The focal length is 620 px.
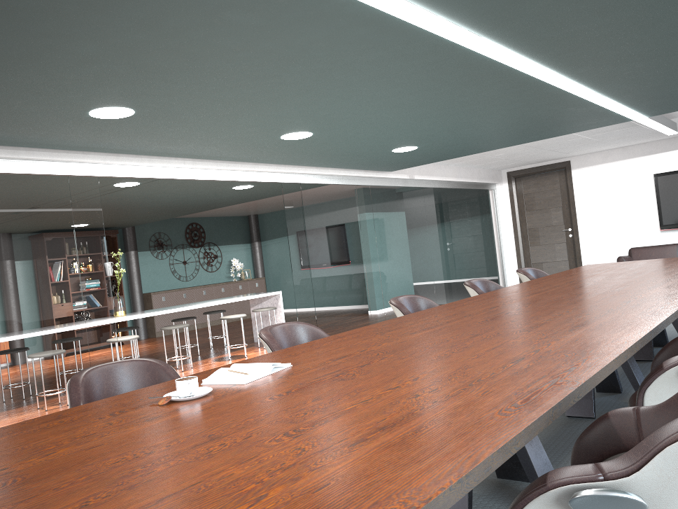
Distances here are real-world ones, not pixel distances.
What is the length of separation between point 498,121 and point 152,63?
10.6 feet

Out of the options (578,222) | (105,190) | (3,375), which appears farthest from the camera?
(578,222)

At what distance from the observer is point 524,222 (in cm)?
1028

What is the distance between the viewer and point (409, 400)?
150cm

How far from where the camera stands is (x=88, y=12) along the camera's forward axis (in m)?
2.19

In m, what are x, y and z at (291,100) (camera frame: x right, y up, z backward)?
(-0.28, 0.92, -3.71)

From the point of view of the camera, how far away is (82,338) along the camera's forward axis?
14.4 feet

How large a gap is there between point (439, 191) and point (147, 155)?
493 cm

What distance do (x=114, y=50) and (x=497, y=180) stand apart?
8442 millimetres

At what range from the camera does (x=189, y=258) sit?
1249 centimetres

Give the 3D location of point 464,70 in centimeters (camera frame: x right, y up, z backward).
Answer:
(71, 104, -351)

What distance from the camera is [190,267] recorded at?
12526 mm

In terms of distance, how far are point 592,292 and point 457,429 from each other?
259 cm

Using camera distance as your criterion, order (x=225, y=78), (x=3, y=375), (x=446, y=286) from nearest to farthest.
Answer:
(x=225, y=78), (x=3, y=375), (x=446, y=286)

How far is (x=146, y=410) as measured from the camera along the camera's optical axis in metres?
1.73

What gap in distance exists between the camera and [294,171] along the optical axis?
6.26 metres

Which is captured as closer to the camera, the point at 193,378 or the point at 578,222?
the point at 193,378

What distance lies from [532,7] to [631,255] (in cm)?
678

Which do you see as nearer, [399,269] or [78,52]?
[78,52]

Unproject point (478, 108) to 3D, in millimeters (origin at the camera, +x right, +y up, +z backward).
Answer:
(1018, 1069, -4560)

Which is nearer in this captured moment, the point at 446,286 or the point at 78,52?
the point at 78,52

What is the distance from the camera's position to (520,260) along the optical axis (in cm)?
1032

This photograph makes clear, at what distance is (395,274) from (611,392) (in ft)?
12.9
